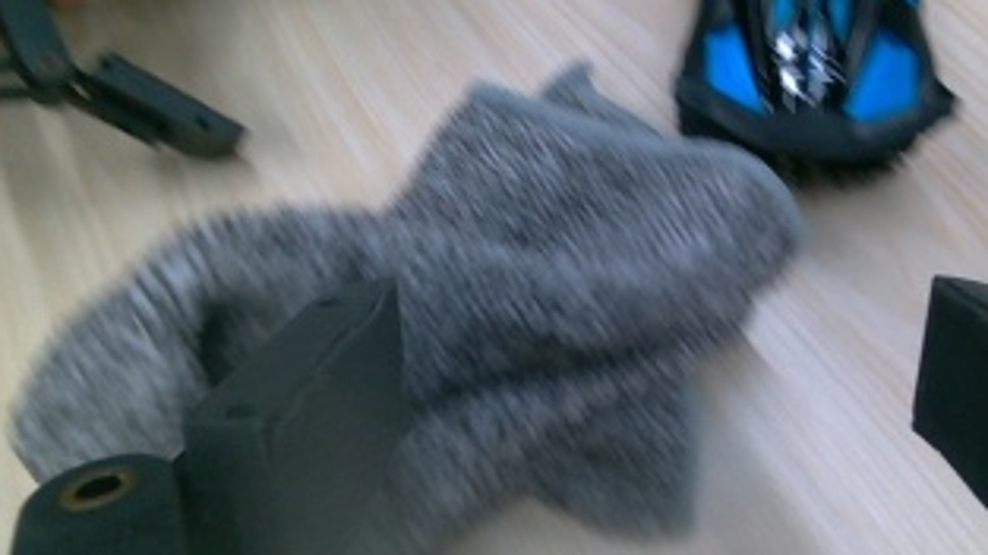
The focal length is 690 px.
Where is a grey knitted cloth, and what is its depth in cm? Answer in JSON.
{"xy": [582, 238], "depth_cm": 16.7}
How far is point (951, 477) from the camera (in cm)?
15.5
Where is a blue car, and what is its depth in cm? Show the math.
Position in the image: (809, 86)
Endpoints: (696, 31), (923, 31)
Size in the image = 923 - 696 = 227 px
Actual size ≈ 5.9 cm
Distance = focal length * actual size / size in the image = 690 * 5.9 / 227 = 17.9 cm
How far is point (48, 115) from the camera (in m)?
0.230
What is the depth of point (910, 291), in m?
0.175
